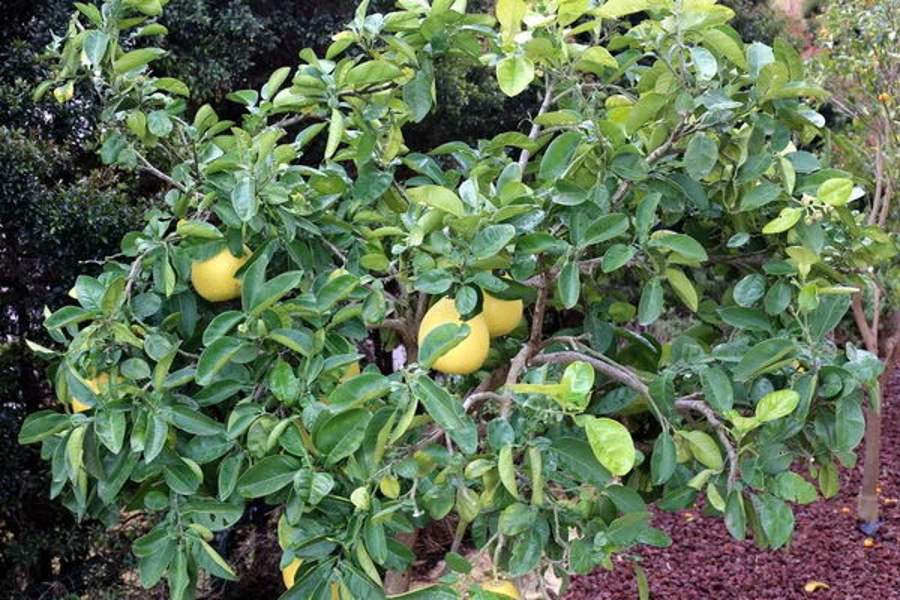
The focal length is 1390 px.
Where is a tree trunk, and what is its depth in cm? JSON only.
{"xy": [870, 467], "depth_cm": 450.1}
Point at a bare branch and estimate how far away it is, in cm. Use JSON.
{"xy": [597, 366], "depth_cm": 210.1}
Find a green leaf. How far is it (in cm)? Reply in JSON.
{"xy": [447, 413], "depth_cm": 177.3}
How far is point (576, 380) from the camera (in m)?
1.754
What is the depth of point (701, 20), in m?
1.902
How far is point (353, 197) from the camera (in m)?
2.288
